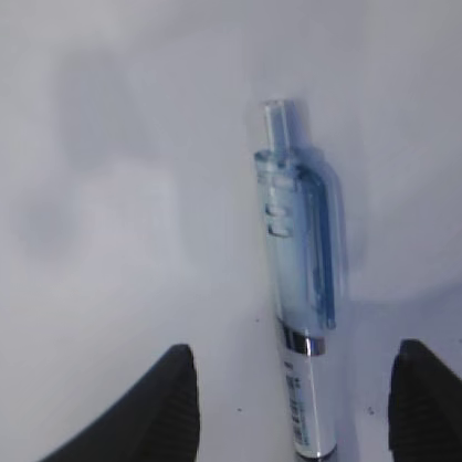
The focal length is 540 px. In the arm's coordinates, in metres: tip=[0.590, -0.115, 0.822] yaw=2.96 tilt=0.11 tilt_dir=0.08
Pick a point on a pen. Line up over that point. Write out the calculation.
Pen: at (291, 190)
Going straight down, the gripper lands at: (295, 320)
Gap right in the image ≈ -0.001 m
Gap up in the image ≈ 0.032 m
Image right, in the arm's axes = (cos(yaw), sin(yaw)) = (cos(2.96), sin(2.96)) = (-0.984, 0.181)
Image up, in the arm's axes = (-sin(yaw), cos(yaw)) = (-0.181, -0.984)
Move = gap right × image right + gap up × image up = -0.001 × (-0.984, 0.181) + 0.032 × (-0.181, -0.984) = (-0.005, -0.032) m
New position = tip + move = (0.590, -0.115) + (-0.005, -0.032) = (0.585, -0.147) m
Distance to move = √((-0.005)² + (-0.032)²) = 0.032 m
Already lined up (within 0.02 m)? 0.032 ≥ 0.02, so no
